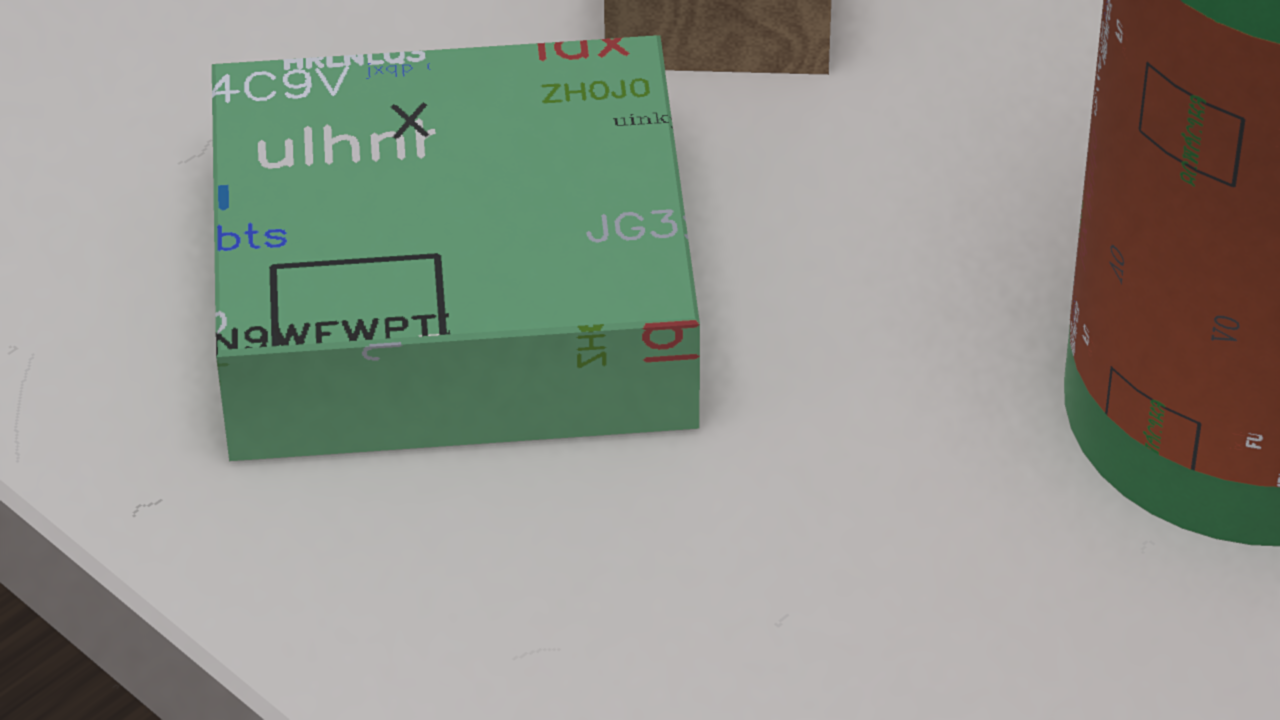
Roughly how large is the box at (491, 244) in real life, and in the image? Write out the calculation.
True size ≈ 8.1 cm
Endpoints: (215, 262), (686, 232)
Size in the image = √((686 - 215)² + (262 - 232)²) = 472 px
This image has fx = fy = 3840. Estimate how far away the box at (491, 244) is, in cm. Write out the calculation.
Distance = focal length · true size / size in the image = 3840 · 8.1 / 472 = 65.9 cm
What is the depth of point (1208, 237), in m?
0.60
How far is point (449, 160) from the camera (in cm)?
67.2
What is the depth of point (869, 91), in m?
0.72
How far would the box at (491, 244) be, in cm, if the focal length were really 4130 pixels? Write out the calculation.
Distance = focal length · true size / size in the image = 4130 · 8.1 / 472 = 70.9 cm
